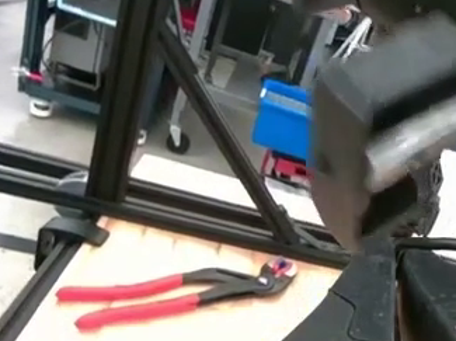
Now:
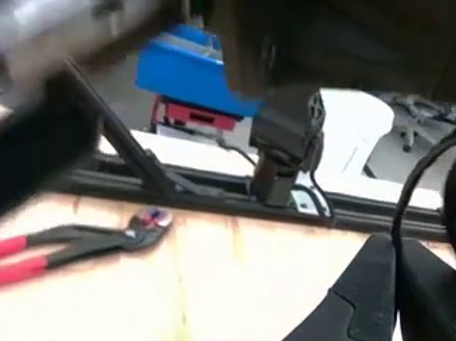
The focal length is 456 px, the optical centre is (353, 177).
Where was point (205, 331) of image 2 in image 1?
out of view
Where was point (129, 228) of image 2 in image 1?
[261, 275]
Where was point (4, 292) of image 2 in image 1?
[165, 322]
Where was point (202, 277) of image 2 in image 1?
hidden
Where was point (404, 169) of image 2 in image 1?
out of view
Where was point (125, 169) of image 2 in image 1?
[258, 220]
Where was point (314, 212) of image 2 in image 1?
hidden
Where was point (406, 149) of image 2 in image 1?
out of view
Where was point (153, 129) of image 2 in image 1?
[262, 181]
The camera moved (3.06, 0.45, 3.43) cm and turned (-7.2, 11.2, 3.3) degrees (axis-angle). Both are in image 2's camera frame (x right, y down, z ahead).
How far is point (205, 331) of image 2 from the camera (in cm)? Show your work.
Same point in image 1: out of view, so can't triangulate
Estimated depth ≈ 40.2 cm
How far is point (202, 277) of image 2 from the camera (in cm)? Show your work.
Same point in image 1: hidden, so can't triangulate
Estimated depth ≈ 45.9 cm
